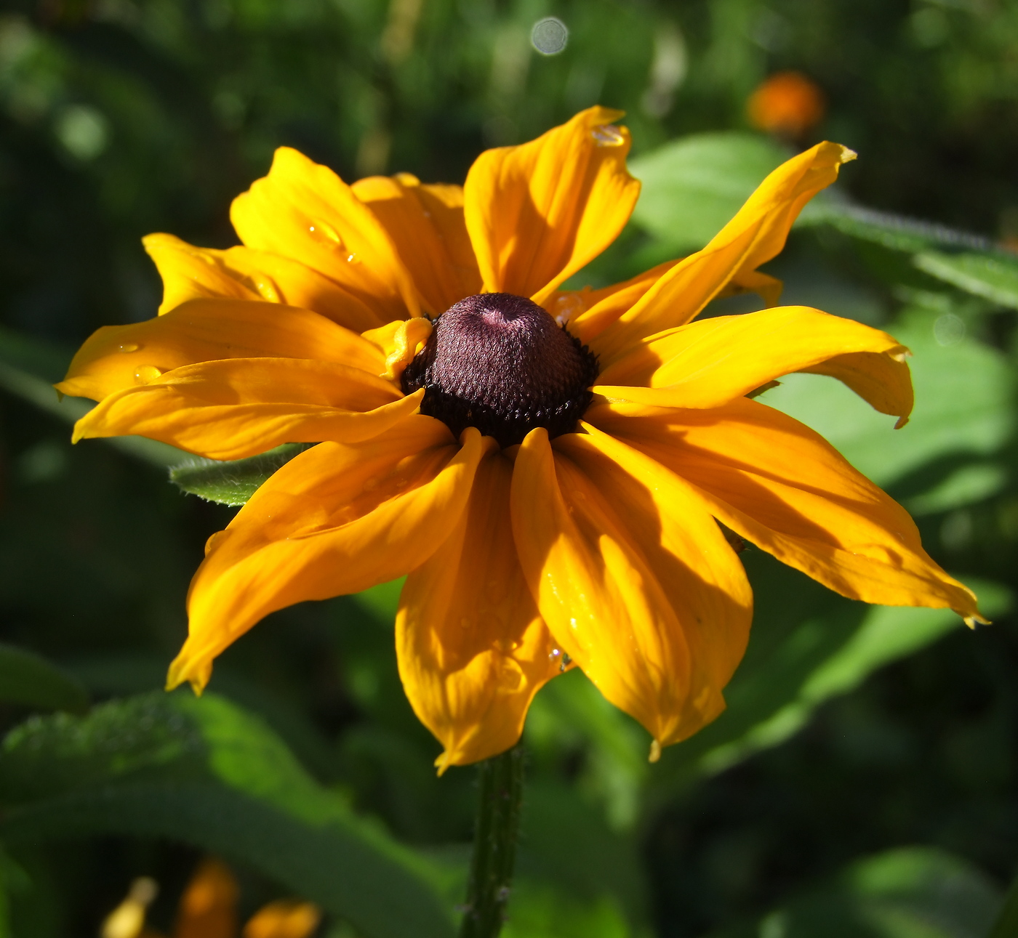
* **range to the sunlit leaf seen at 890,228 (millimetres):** 199
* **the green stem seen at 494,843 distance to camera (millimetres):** 148
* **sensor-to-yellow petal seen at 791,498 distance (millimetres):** 142
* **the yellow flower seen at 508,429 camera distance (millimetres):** 153
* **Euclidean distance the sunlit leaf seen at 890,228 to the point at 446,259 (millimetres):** 60
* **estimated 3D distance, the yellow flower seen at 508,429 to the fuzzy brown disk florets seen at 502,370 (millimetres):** 6
